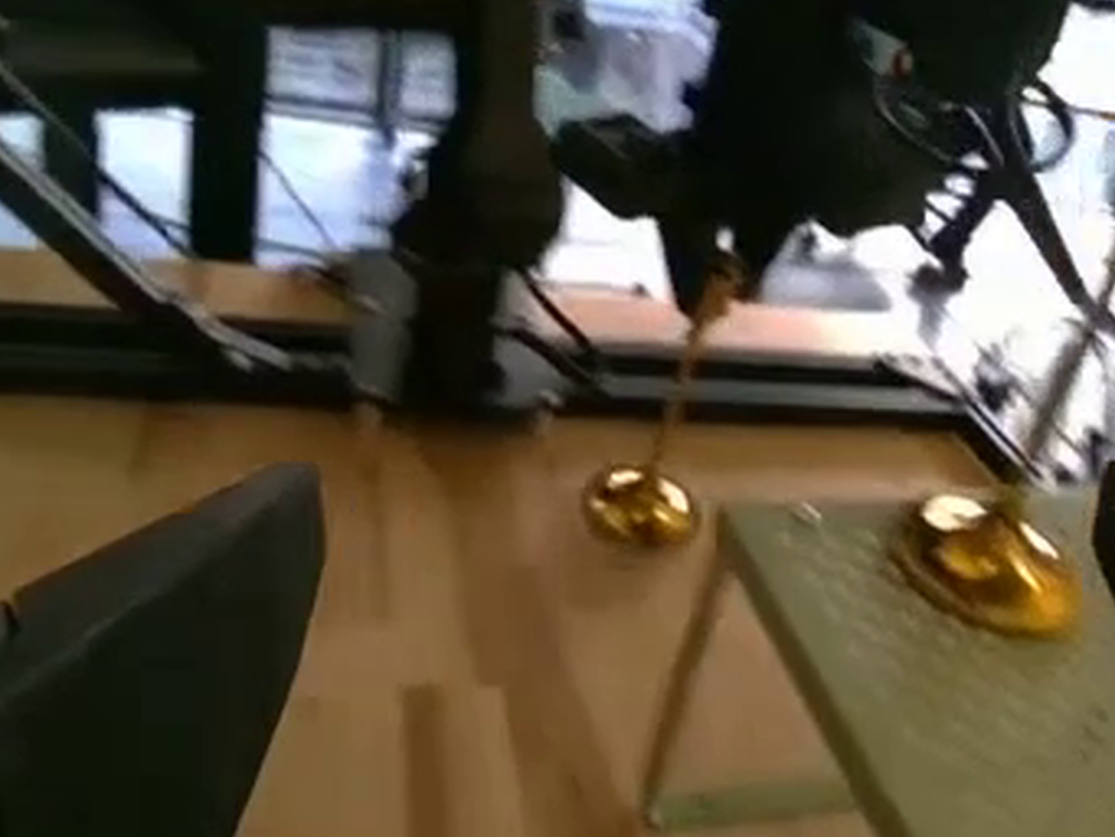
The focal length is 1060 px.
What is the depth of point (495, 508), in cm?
58.6
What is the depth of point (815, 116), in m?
0.415
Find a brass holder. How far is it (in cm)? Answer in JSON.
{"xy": [979, 560], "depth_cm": 34.5}
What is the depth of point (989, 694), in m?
0.306
